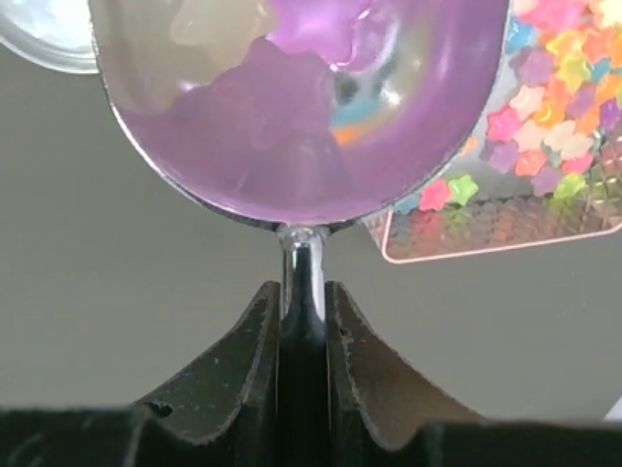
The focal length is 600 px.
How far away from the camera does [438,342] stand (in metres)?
0.484

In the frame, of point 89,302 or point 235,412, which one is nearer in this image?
point 235,412

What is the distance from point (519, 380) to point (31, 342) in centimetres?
42.6

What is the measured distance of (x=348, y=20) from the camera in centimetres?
10.9

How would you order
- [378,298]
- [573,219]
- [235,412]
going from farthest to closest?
[378,298]
[573,219]
[235,412]

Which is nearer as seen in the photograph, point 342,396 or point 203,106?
point 342,396

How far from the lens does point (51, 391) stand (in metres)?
0.392

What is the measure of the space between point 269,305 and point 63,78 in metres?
0.192

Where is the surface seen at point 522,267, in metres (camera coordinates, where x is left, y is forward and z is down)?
(-0.161, 0.453, 0.026)

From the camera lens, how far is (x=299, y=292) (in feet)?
0.386

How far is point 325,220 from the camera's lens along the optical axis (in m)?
0.120

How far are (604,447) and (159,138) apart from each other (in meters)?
0.099

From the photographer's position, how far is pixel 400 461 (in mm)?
43

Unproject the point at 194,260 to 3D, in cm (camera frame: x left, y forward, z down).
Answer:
(6.9, 35.4, 1.6)

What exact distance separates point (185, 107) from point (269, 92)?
0.016 meters

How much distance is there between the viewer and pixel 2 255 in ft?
1.032

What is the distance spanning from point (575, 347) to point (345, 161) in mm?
515

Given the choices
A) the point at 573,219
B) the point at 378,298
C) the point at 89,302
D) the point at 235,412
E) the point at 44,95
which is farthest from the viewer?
the point at 378,298

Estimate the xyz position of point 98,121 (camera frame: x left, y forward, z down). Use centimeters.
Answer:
(10.0, 28.1, -5.3)

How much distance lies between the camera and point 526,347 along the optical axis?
53.0cm

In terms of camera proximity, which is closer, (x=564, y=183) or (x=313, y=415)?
(x=313, y=415)

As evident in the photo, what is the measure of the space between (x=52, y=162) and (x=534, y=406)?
525 millimetres

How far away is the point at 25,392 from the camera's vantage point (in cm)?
38.6
